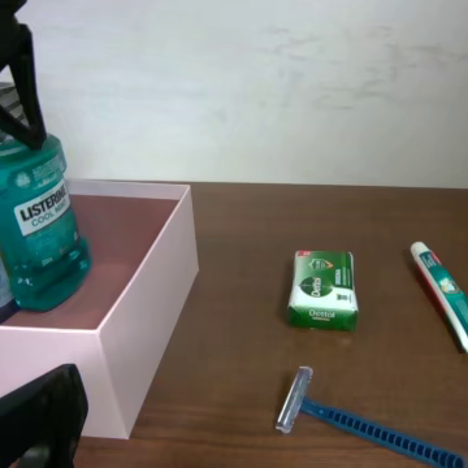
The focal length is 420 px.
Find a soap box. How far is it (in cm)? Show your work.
Pixel: (324, 300)
Opposite edges: (292, 287), (353, 292)
Size in the image = √((353 - 292)² + (292 - 287)²) = 61 px
Real size ≈ 5.2 cm
Depth = focal length × real size / size in the image = 420 × 5.2 / 61 = 35.8 cm
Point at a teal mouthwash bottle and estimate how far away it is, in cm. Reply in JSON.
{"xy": [14, 173], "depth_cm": 29.4}
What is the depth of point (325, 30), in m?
0.52
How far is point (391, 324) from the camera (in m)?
0.36
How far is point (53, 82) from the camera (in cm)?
56.2
